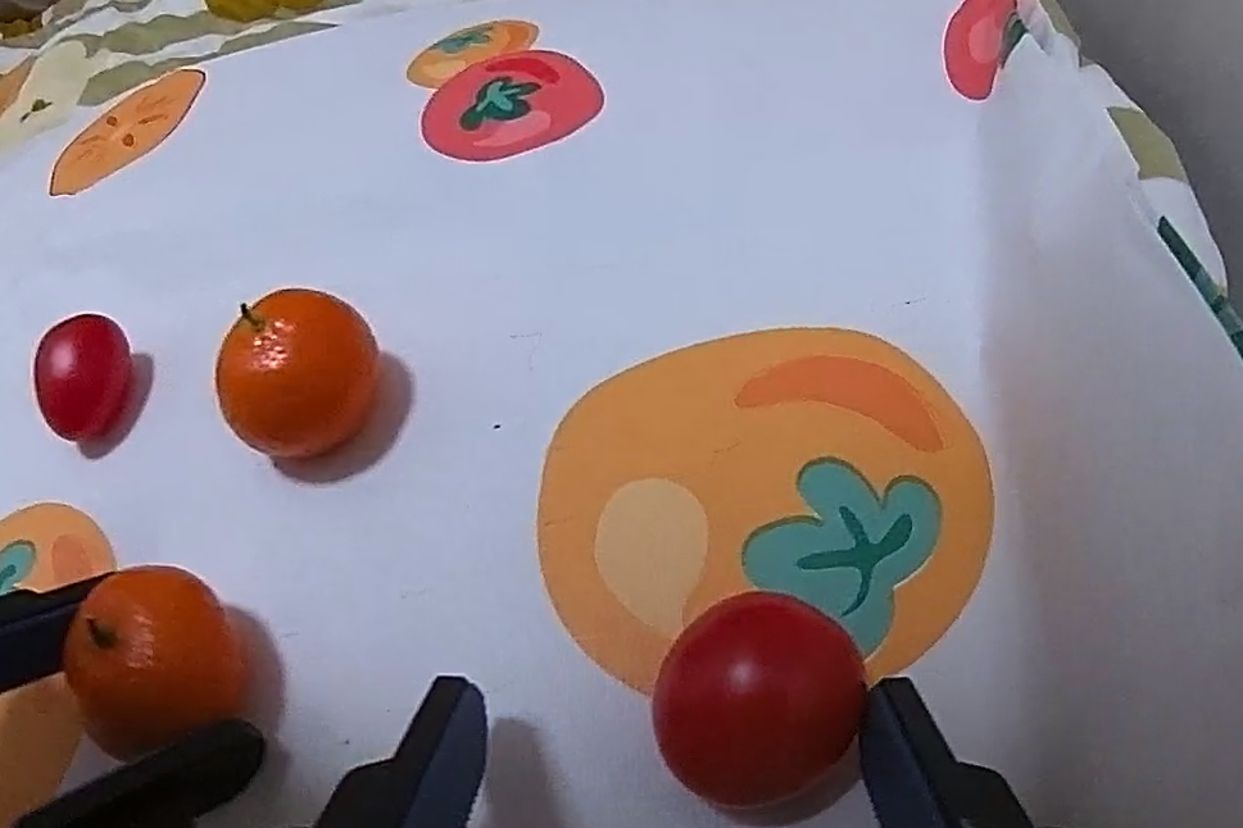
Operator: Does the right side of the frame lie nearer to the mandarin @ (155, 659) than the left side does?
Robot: no
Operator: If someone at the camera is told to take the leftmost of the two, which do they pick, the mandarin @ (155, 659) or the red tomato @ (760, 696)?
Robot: the mandarin
